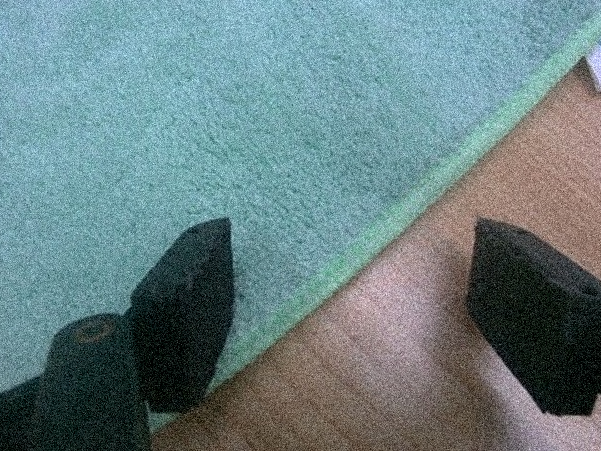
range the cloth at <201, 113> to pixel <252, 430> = 9.8 cm.
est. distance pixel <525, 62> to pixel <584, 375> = 11.2 cm.
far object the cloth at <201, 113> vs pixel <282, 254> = The cloth at <201, 113>.
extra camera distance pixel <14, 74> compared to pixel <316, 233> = 2.8 cm.
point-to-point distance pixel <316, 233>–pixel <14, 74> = 12.4 cm.
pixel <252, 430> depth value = 10.3 cm.
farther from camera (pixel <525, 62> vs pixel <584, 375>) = Pixel <525, 62>.
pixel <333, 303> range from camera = 11.3 cm.
